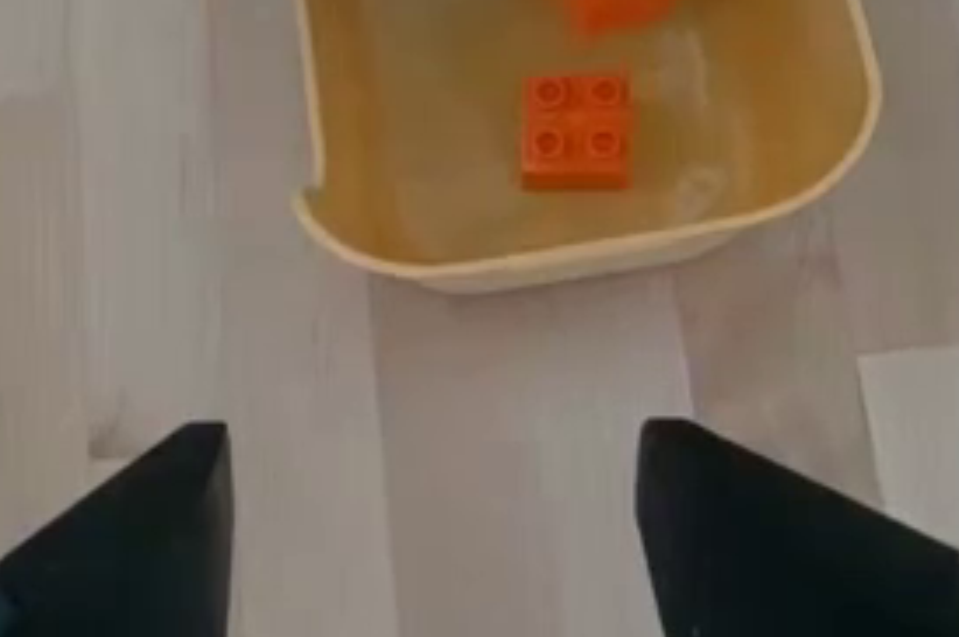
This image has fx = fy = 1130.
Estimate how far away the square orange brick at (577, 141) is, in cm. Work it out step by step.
Real size ≈ 3.5 cm
Edges: (577, 75), (577, 187)
Size in pixels = 187 - 75 = 112 px
Distance = focal length × real size / size in pixels = 1130 × 3.5 / 112 = 35.3 cm
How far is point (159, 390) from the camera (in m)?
0.369
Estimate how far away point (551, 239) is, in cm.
35.4
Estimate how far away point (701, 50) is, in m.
0.360
